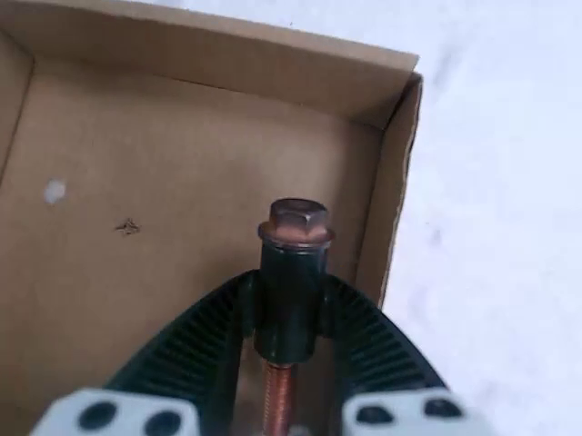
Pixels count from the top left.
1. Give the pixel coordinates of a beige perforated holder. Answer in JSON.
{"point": null}
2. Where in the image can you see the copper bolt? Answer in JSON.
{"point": [298, 222]}
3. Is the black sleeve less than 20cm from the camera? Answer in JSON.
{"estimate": true}
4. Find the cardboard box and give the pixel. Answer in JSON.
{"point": [136, 182]}
